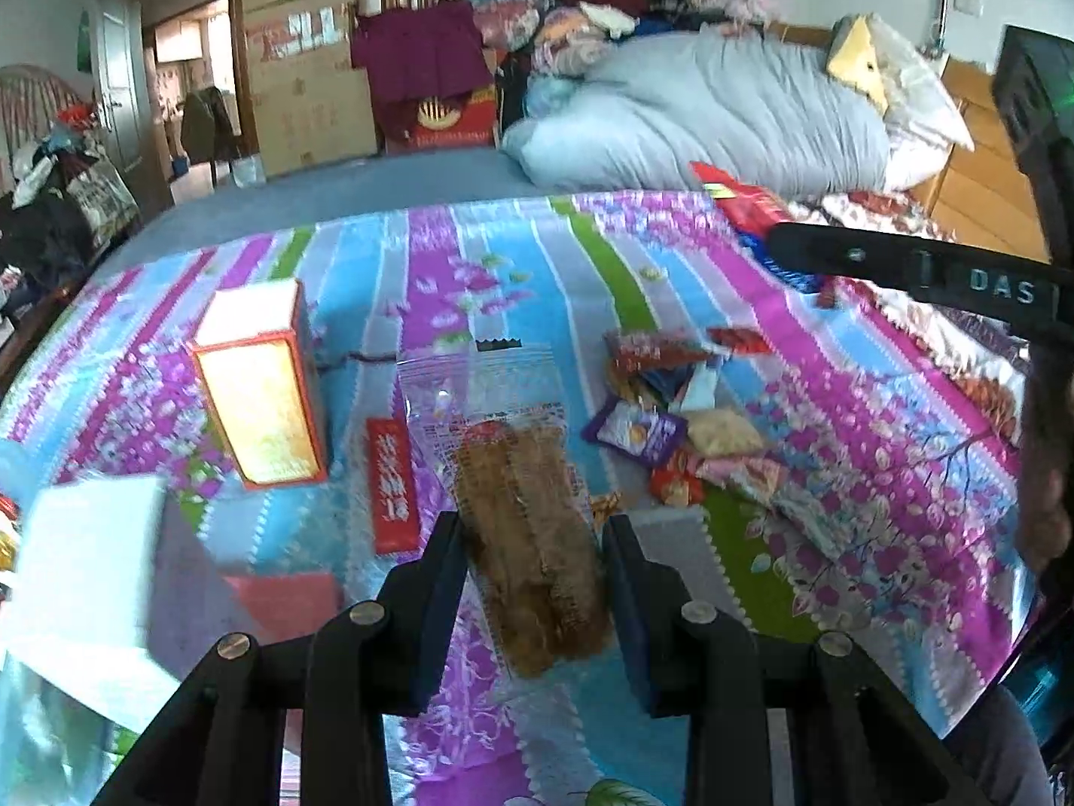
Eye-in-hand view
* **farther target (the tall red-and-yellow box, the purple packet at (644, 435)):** The purple packet
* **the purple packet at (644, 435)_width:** 0.04 metres
